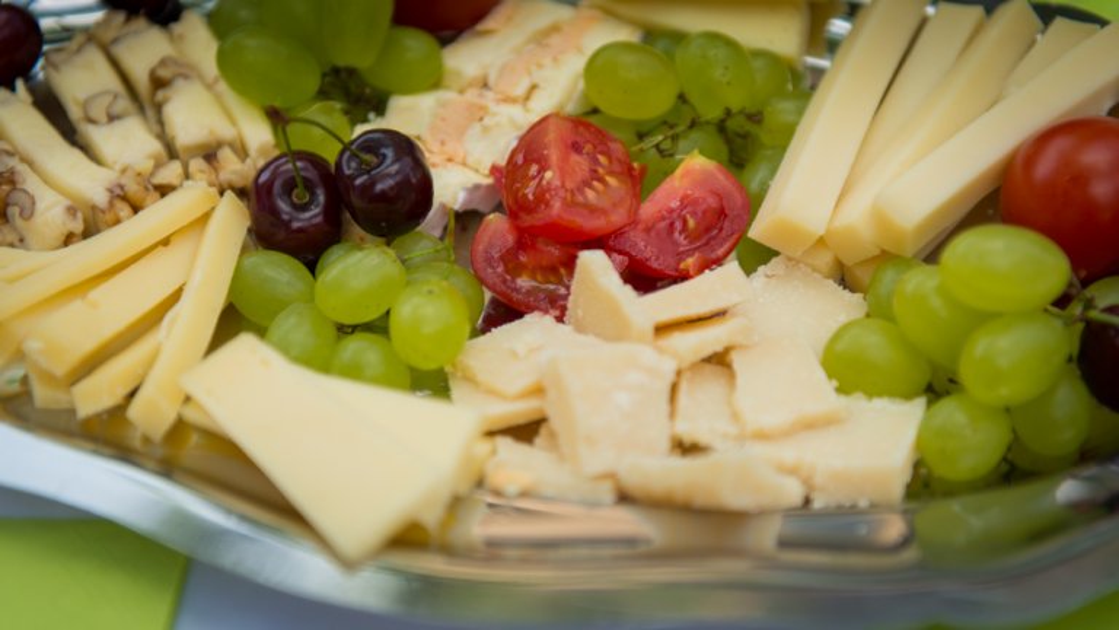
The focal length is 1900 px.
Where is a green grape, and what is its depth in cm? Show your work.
Position in the image: (1004, 269)
Edges: (940, 263), (1071, 274)
Span in the image = √((1071 − 940)² + (274 − 263)²) = 131 px
True span ≈ 2.5 cm
Distance = focal length × true span ÷ span in the image = 1900 × 2.5 ÷ 131 = 36.3 cm
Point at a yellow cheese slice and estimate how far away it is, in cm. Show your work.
Position in the image: (313, 445)
Edges: (209, 358), (410, 521)
Span in the image = √((410 − 209)² + (521 − 358)²) = 259 px
True span ≈ 4.7 cm
Distance = focal length × true span ÷ span in the image = 1900 × 4.7 ÷ 259 = 34.5 cm
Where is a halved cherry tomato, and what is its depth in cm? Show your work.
Position in the image: (685, 222)
Edges: (630, 263), (739, 183)
Span in the image = √((739 − 630)² + (263 − 183)²) = 135 px
True span ≈ 2.9 cm
Distance = focal length × true span ÷ span in the image = 1900 × 2.9 ÷ 135 = 40.8 cm
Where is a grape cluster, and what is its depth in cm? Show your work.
Position in the image: (363, 308)
Edges: (229, 296), (477, 317)
Span in the image = √((477 − 229)² + (317 − 296)²) = 249 px
True span ≈ 5.0 cm
Distance = focal length × true span ÷ span in the image = 1900 × 5.0 ÷ 249 = 38.2 cm
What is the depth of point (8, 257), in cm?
39.6
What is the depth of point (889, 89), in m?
0.426
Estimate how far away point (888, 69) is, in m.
0.426
